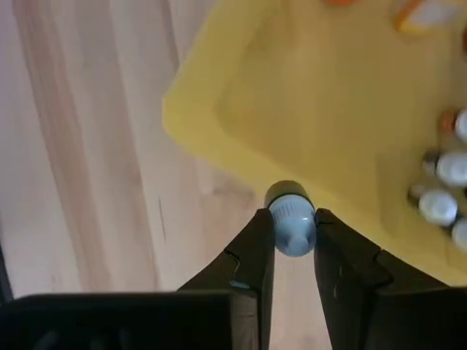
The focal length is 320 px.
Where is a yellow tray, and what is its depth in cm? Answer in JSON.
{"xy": [307, 97], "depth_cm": 22.3}
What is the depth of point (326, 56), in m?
0.22
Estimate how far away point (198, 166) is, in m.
0.24
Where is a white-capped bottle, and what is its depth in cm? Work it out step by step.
Pixel: (452, 165)
Opposite edges: (448, 185), (451, 152)
Span in pixels = sqrt((451 - 448)^2 + (185 - 152)^2) = 33 px
True span: about 2.0 cm
Depth = focal length * true span / span in pixels = 320 * 2.0 / 33 = 19.4 cm
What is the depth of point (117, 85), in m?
0.24
